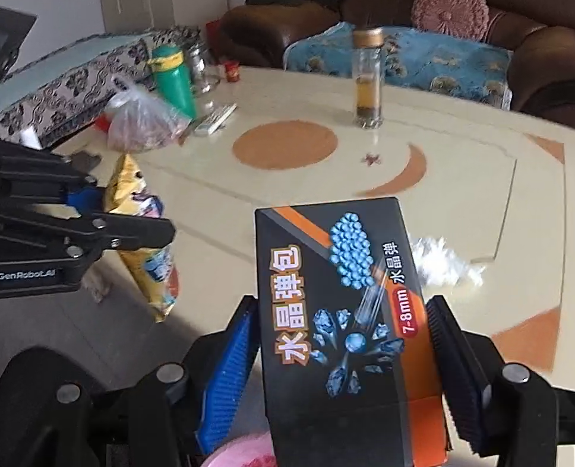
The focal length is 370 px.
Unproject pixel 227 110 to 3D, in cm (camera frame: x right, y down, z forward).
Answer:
(-14.5, -28.3, 81.2)

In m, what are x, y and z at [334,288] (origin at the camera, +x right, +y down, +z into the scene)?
(0.014, 0.016, 0.106)

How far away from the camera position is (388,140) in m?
0.661

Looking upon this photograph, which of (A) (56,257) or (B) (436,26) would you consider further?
(B) (436,26)

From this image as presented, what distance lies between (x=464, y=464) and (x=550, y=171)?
538 mm

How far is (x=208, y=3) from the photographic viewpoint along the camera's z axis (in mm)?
2424

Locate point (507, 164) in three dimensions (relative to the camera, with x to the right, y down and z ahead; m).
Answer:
(0.393, -0.122, 0.562)

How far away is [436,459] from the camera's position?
80mm

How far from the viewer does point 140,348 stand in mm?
927

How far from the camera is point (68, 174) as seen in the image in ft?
0.601

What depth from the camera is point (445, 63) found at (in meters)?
1.129

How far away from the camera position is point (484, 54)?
1153 mm

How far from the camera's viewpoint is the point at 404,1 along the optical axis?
58.57 inches

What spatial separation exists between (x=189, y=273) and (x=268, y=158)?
0.281m

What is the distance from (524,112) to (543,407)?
1293 mm

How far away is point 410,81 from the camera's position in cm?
116.9

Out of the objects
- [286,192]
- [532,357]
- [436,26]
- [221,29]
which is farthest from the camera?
[221,29]

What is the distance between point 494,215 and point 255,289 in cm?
35.5

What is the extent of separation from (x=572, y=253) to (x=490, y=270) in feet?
0.463

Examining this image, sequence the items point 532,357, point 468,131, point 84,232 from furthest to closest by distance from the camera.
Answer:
point 468,131 → point 532,357 → point 84,232

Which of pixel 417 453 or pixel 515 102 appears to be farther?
pixel 515 102

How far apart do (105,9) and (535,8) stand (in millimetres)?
3485

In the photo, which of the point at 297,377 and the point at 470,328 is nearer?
the point at 297,377
